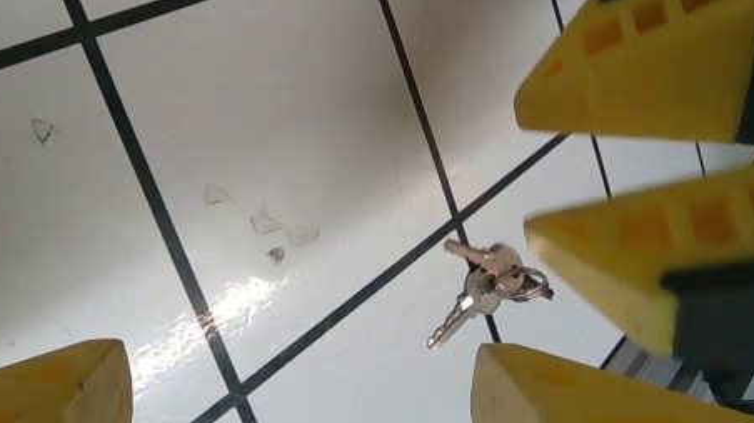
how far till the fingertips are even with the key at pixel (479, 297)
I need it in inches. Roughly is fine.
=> 5 in
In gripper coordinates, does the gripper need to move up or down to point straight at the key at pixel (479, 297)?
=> down
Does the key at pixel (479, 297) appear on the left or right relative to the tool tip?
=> right
